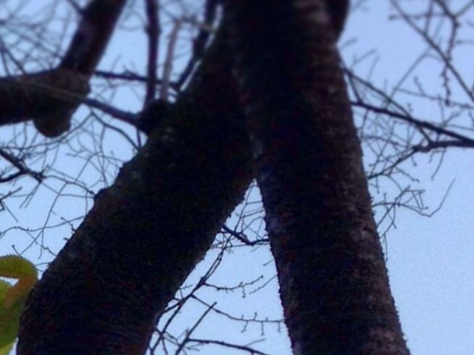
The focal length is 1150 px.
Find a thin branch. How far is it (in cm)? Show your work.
Pixel: (169, 60)
Edges: (162, 100), (177, 19)
Size in pixels = √((177 - 162)² + (100 - 19)²) = 82 px
Actual size ≈ 11.4 cm
Distance = focal length × actual size / size in pixels = 1150 × 11.4 / 82 = 159.9 cm
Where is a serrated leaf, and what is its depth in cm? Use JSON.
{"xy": [4, 330], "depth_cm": 138.3}
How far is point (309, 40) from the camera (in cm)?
125.7
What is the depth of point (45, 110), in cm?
189.6
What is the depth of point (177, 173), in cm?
135.8
